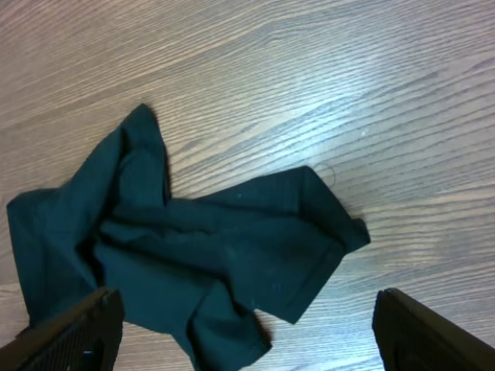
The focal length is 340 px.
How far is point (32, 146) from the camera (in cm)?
45.6
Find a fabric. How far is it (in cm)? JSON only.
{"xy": [235, 251], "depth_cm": 39.7}
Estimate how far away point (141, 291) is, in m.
0.40
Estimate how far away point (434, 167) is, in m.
0.34
